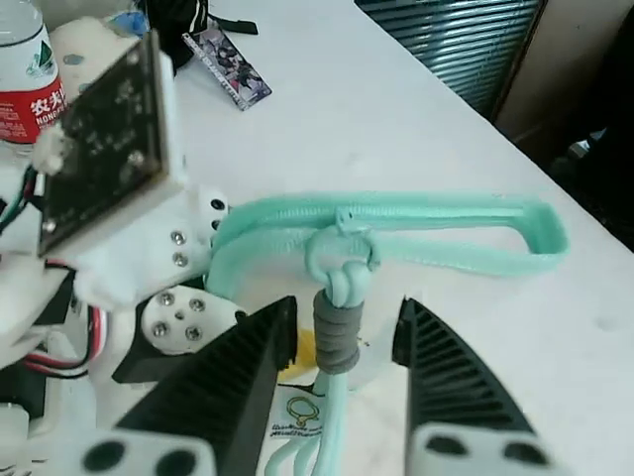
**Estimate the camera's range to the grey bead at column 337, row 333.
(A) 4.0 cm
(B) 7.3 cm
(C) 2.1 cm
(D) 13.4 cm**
D

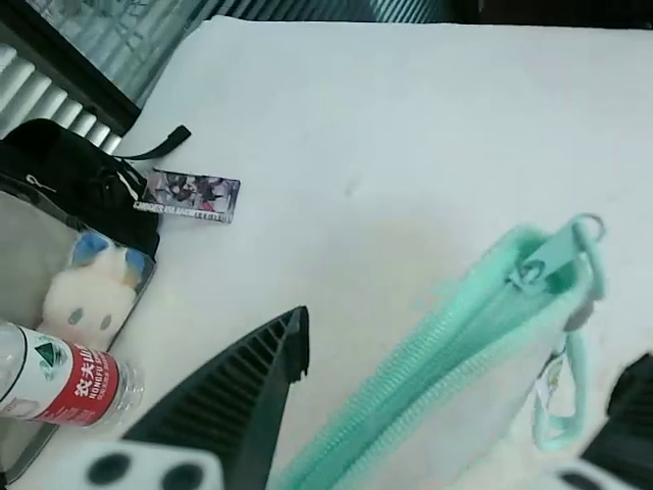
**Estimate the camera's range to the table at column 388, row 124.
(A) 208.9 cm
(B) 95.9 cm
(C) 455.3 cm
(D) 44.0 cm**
D

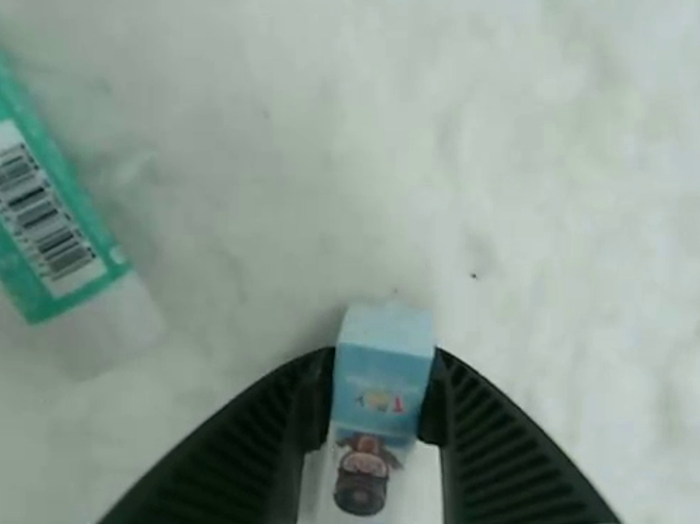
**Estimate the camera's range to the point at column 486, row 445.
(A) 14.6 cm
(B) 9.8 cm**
B

